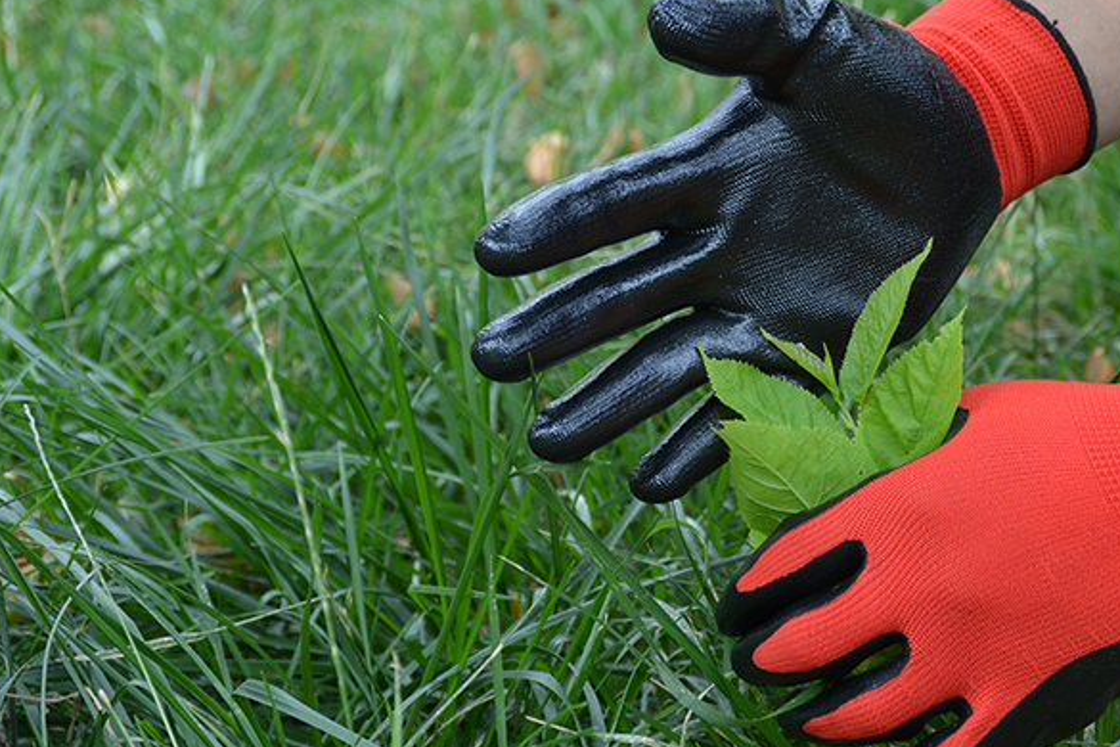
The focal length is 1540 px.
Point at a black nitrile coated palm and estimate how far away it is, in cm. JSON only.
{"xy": [745, 221], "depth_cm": 52.3}
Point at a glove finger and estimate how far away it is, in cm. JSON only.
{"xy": [617, 200], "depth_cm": 49.5}
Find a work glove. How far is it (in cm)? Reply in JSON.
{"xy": [1044, 560], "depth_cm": 45.7}
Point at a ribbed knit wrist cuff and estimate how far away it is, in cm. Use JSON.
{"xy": [1015, 81], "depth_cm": 54.7}
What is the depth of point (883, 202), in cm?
54.0
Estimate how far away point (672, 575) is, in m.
0.53
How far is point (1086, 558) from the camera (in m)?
0.46
